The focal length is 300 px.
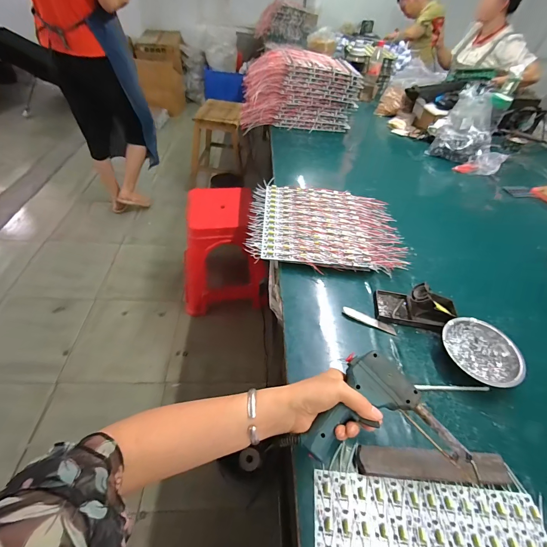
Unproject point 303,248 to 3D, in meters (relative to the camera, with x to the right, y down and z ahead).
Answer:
(0.067, -0.055, 0.658)

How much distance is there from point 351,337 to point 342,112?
3.365ft

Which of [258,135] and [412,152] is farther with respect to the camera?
[258,135]

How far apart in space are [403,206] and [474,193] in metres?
0.302

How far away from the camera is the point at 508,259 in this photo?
2.794ft

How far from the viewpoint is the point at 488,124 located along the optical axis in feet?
3.758

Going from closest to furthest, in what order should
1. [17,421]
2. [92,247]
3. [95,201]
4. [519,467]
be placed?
[519,467]
[17,421]
[92,247]
[95,201]

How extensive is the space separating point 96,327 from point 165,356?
13.26 inches

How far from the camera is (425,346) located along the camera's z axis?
549 mm

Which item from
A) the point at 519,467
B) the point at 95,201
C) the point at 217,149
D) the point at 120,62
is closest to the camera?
the point at 519,467

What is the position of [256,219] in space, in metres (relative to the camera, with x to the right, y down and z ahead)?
(-0.043, -0.135, 0.754)

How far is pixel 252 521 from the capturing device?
87.4 cm

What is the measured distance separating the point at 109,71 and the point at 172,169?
0.859 m

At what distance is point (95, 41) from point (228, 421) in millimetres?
1405

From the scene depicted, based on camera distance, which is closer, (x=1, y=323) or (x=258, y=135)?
(x=1, y=323)

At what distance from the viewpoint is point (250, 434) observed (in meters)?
0.345

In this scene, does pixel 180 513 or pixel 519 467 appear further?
pixel 180 513

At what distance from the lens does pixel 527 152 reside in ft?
4.357

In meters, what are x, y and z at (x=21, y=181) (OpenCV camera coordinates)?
(-1.596, -0.584, 1.888)

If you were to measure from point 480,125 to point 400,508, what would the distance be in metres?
1.319

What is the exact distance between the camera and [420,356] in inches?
20.97

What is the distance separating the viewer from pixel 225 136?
8.358ft

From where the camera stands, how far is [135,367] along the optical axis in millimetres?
1202
